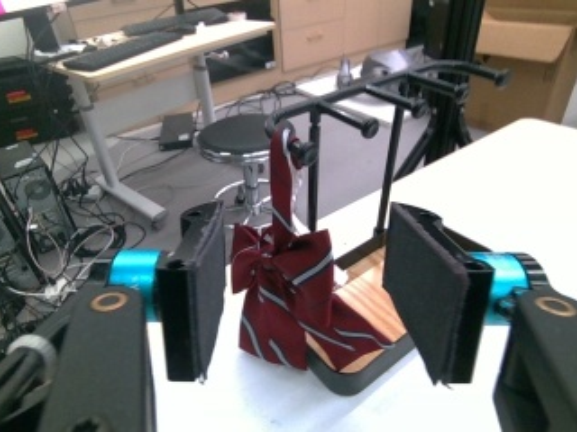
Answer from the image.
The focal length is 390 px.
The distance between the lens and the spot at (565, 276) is 37.8 cm.
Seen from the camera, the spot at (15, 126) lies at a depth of 221.2 cm.
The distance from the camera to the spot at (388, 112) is 235.3 cm.
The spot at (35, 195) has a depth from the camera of 135.1 cm.
